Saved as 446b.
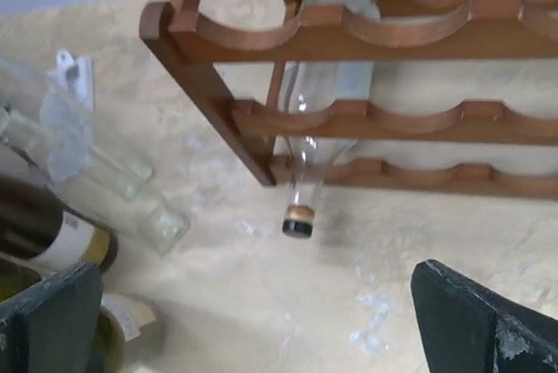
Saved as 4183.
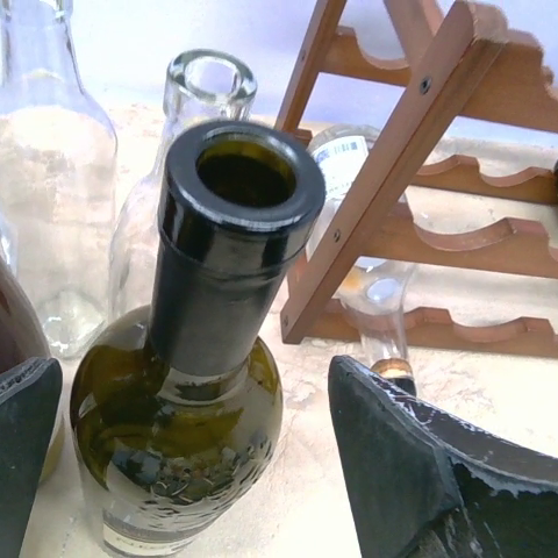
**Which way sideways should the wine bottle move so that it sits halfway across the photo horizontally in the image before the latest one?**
right

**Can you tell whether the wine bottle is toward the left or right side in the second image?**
left

